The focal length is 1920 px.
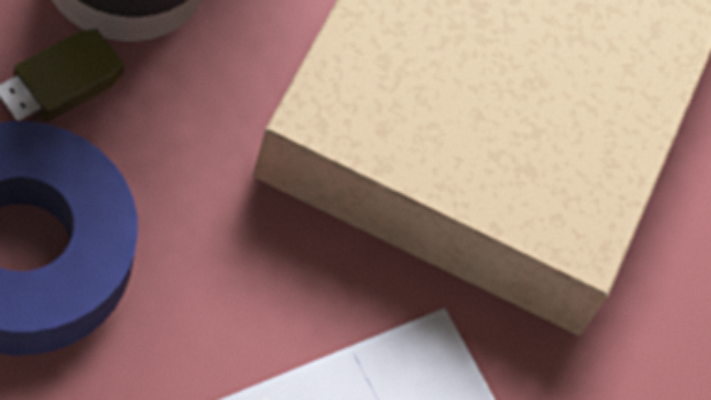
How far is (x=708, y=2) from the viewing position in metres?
0.65

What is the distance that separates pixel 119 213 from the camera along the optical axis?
590 millimetres

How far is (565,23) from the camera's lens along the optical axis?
635 millimetres

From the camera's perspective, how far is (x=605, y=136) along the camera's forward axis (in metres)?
0.62

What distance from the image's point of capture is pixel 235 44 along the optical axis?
64.7 cm

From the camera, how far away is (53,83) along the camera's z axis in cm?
61.7

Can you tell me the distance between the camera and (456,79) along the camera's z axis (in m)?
0.62
